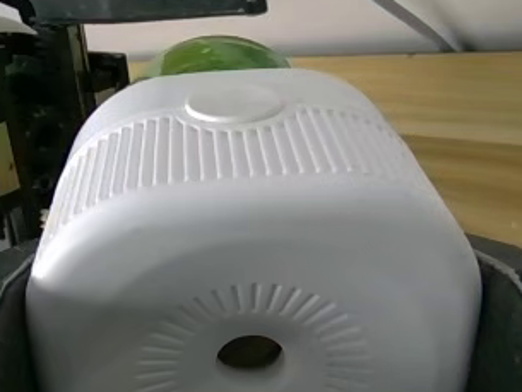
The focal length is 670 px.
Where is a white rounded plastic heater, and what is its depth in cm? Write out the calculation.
Position in the image: (254, 293)
Edge pixels: (37, 261), (471, 344)
Size in pixels = sqrt((471 - 37)**2 + (344 - 261)**2) = 442 px
Physical size ~ 5.4 cm
Distance from the camera = focal length * physical size / size in pixels = 670 * 5.4 / 442 = 8.2 cm
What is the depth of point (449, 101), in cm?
37.9
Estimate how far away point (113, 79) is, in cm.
18.1
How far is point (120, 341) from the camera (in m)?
0.082
